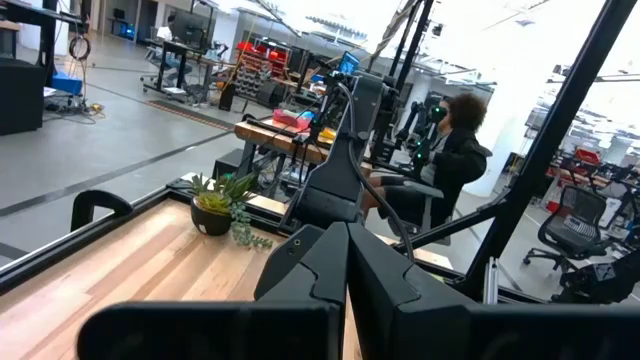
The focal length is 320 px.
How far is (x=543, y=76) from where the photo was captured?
420.3cm

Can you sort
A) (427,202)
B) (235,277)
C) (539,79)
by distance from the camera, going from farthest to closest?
(539,79), (427,202), (235,277)

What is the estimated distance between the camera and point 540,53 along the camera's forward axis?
13.753 feet

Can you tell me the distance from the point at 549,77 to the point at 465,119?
128.13 inches

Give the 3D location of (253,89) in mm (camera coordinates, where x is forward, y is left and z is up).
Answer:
(5049, 1070, 1454)

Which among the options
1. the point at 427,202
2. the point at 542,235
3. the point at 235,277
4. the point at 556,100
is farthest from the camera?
the point at 542,235

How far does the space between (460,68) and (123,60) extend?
5.470 metres

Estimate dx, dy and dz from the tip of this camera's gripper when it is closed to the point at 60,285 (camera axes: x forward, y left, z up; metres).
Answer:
(0.318, 0.359, -0.118)

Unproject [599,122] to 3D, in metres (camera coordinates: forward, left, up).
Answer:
(4.130, -3.577, 0.776)

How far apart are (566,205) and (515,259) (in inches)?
33.60

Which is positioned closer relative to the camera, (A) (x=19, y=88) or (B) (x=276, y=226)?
(B) (x=276, y=226)

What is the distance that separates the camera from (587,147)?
4.248m

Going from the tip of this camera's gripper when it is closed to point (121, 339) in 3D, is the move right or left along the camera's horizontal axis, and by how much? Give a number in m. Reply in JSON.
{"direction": "left", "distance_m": 0.032}

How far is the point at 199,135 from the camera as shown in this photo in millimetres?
4176

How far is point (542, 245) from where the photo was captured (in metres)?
4.011

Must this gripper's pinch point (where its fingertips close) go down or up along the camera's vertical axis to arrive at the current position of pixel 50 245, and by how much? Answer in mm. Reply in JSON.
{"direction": "down", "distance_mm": 72}

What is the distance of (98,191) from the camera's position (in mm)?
578

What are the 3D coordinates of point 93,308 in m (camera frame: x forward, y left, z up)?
(0.411, 0.293, -0.161)

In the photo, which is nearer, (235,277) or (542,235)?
(235,277)

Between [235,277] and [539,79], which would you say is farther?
[539,79]

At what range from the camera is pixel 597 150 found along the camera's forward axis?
4210mm

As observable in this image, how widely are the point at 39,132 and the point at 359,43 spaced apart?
154.25 inches

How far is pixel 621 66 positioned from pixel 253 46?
188.95 inches

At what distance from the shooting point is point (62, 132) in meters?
2.984

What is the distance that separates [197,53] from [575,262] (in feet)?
18.121

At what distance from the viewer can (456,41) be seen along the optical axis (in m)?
4.522

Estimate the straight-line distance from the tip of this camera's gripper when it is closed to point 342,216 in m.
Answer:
0.262
